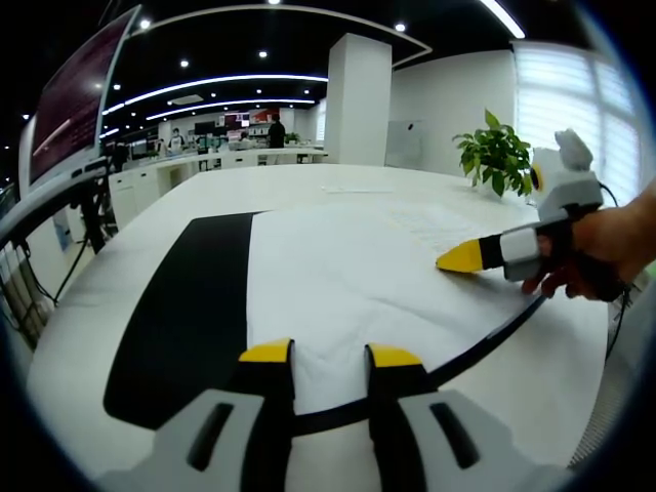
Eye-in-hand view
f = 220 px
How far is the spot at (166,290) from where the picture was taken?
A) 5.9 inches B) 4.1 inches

A) 5.9 inches

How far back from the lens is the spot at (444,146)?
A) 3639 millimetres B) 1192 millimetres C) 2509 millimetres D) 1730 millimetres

C) 2509 millimetres

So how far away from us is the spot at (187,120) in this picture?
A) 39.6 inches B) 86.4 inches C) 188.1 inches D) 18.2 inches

C) 188.1 inches

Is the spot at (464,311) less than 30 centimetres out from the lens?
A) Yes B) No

A) Yes

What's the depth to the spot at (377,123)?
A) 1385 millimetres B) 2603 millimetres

B) 2603 millimetres

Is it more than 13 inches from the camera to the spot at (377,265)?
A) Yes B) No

B) No

